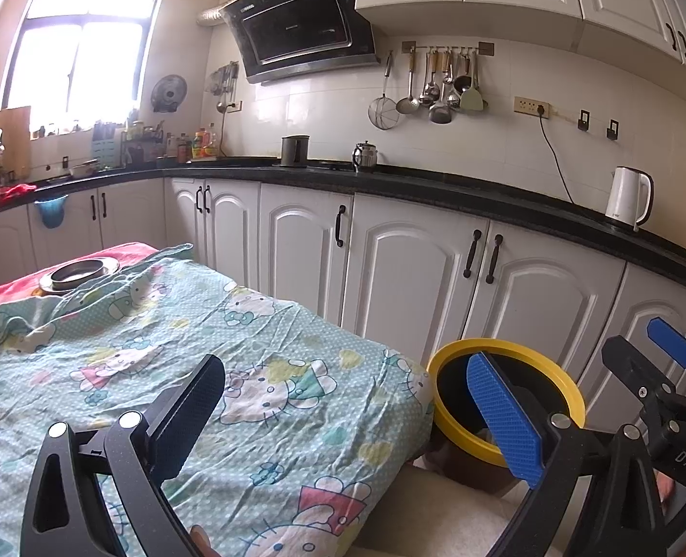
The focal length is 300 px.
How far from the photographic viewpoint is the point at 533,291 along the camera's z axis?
64.8 cm

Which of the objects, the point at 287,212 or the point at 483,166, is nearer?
the point at 287,212

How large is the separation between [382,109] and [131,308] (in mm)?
1286

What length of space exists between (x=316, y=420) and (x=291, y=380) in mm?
64

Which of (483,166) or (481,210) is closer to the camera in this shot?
(481,210)

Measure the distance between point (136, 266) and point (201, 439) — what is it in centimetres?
43.8

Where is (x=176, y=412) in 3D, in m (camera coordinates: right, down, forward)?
(-0.048, 0.039, 0.071)

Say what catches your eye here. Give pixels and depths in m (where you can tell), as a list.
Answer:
- teal cartoon-print cloth (173, 337): 0.335 m
- metal dish (79, 271)

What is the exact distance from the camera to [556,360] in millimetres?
647

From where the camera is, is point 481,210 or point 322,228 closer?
point 481,210

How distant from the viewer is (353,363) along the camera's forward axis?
1.128 ft

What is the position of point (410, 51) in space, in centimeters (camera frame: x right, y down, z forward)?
(31.8, -107.6, 108.2)

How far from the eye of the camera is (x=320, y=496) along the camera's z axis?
0.580 ft

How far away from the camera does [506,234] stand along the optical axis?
0.653 metres

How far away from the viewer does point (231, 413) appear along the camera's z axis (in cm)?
24.4

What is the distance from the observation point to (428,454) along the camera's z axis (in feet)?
1.192

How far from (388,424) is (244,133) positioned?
6.568 ft

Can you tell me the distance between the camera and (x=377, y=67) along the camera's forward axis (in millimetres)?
1189
